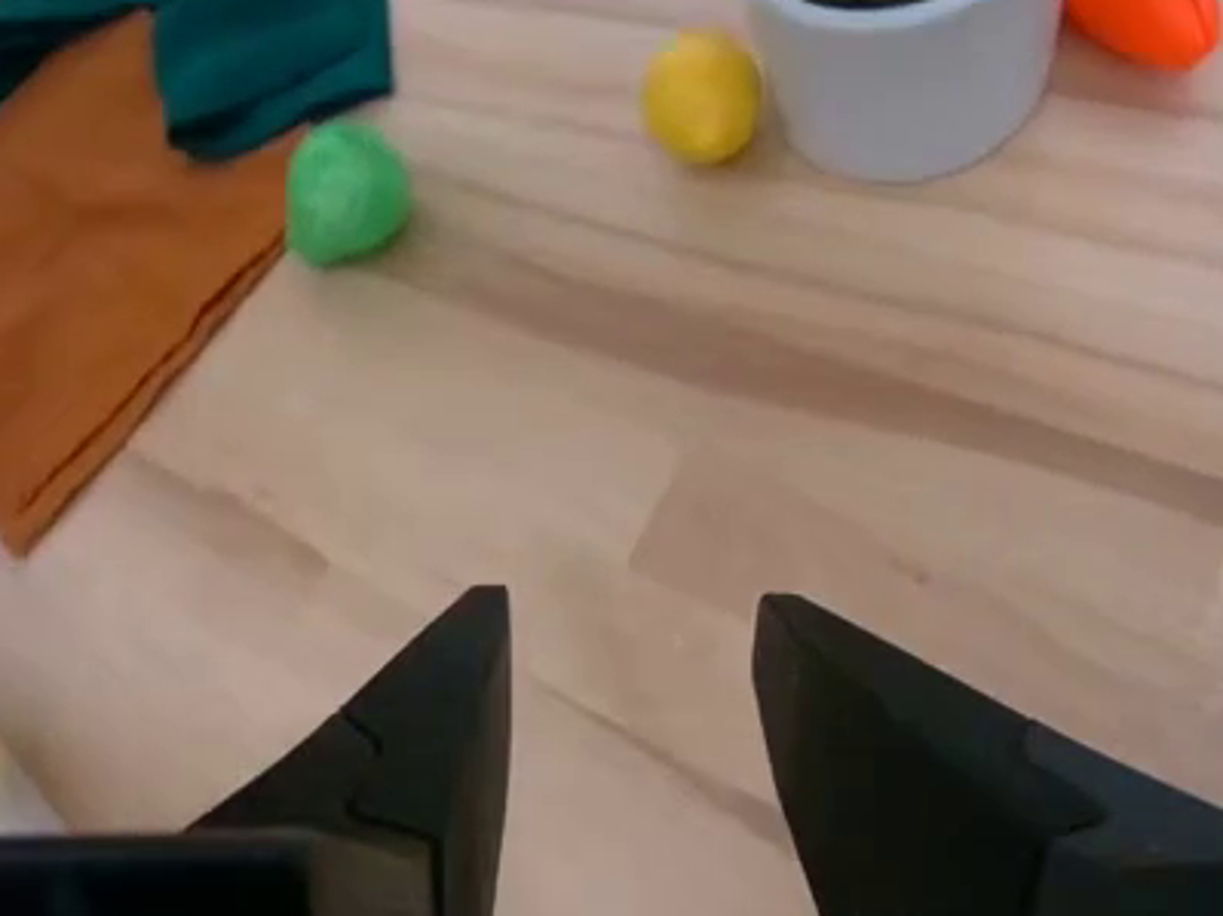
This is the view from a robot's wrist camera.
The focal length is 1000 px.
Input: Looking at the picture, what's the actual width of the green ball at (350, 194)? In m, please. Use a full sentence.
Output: The span of the green ball at (350, 194) from edge to edge is 0.047 metres.
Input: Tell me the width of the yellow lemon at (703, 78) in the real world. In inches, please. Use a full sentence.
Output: A gripper closing on the yellow lemon at (703, 78) needs an opening of about 1.6 inches.
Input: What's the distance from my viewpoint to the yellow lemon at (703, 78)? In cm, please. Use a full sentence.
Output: The yellow lemon at (703, 78) appears at a camera distance of 34.6 centimetres.
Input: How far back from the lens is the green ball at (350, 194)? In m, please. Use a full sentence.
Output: From where the picture was taken, the green ball at (350, 194) is about 0.392 metres away.
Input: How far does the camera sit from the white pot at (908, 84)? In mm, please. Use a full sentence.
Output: The white pot at (908, 84) lies at roughly 303 millimetres from the camera.
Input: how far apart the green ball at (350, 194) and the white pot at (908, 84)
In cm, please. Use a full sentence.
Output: Taking depth into account, the green ball at (350, 194) and the white pot at (908, 84) are 20.6 centimetres apart.
